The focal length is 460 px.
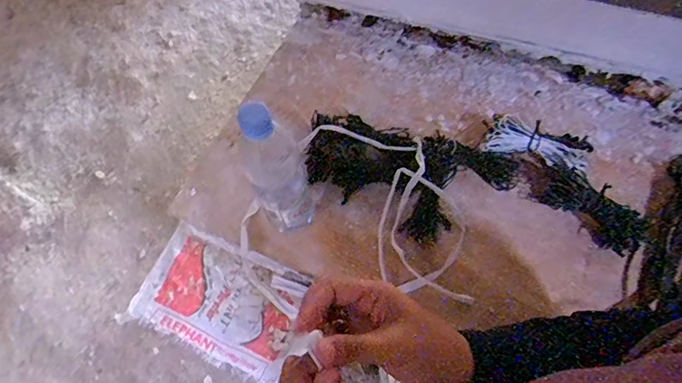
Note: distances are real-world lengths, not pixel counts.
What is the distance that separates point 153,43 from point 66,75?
0.36 metres

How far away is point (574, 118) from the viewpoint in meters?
0.69

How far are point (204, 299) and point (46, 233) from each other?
2.122ft

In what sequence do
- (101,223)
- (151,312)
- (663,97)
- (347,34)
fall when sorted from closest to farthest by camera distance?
(663,97)
(347,34)
(151,312)
(101,223)

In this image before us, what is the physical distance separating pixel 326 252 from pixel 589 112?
0.45m

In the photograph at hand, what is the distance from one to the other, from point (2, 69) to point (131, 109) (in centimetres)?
65.0

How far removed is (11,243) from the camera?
62.43 inches

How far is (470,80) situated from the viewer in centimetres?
73.5

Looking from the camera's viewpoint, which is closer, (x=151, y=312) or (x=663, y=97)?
(x=663, y=97)

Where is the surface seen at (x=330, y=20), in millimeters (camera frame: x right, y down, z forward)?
(-18, -306, 823)

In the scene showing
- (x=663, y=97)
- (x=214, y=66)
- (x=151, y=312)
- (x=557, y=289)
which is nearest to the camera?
(x=557, y=289)

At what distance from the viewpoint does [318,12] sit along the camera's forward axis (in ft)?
2.62

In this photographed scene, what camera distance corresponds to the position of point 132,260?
154.3 centimetres

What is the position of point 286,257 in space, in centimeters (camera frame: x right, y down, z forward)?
(-7.4, 9.0, 62.6)

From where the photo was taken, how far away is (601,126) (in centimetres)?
68.2

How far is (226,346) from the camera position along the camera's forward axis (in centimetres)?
132.4

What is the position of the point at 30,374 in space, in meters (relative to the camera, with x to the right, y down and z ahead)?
(-0.932, 0.551, 1.374)

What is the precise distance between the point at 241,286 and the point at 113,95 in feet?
3.17

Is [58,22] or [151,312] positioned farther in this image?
[58,22]

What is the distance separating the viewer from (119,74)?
5.961ft

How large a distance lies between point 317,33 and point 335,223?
36.7 centimetres

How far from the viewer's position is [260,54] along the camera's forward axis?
6.017ft

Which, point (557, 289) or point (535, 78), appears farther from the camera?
point (535, 78)
